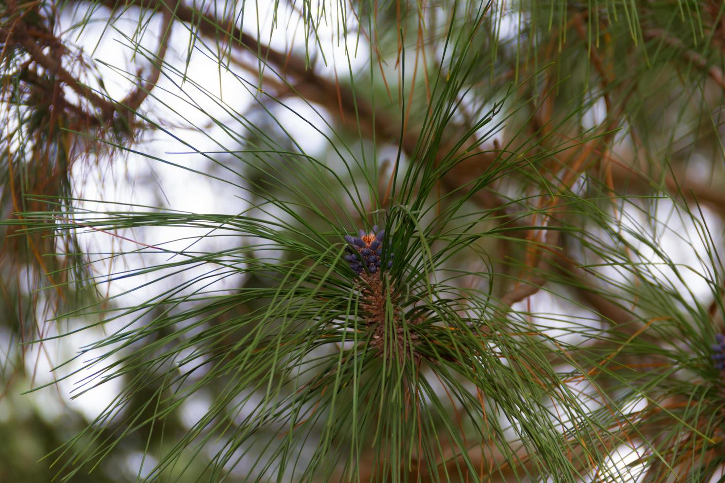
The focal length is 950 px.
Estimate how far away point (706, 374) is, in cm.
94.1
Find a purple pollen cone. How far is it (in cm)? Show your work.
Position in the image: (367, 251)
Edge pixels: (361, 274), (374, 225)
Apparent size = sqrt((374 - 361)^2 + (274 - 225)^2) = 51 px
Physical size ≈ 4.2 cm
Depth = focal length * physical size / apparent size = 950 * 4.2 / 51 = 78.2 cm
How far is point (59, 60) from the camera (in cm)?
100.8
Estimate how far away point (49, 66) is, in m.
0.99
